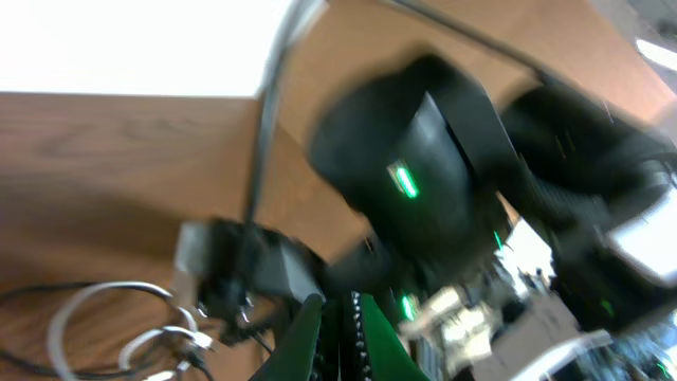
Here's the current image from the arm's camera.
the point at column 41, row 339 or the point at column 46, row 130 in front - The point at column 41, row 339.
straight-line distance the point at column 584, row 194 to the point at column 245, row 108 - 96.8 centimeters.
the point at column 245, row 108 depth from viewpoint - 100.8 centimeters.
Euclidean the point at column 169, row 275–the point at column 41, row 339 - 14.5 centimeters.
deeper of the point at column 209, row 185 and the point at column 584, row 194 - The point at column 209, row 185.
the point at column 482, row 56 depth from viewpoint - 89.0 centimeters.
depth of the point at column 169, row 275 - 43.4 centimeters.
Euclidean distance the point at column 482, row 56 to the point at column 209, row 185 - 74.5 centimeters.
